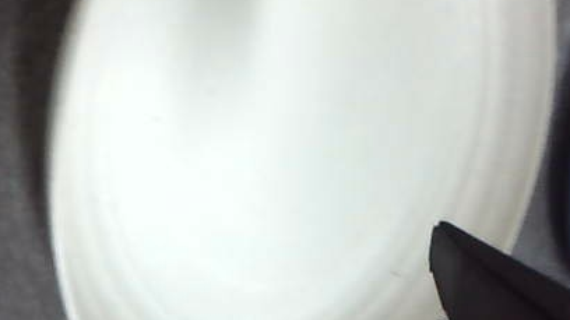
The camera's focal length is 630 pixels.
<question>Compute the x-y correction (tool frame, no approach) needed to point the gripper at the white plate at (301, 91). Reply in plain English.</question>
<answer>3.1 cm right and 0.2 cm up to line up with the white plate at (301, 91).</answer>
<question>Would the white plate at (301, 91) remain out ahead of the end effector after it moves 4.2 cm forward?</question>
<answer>yes</answer>
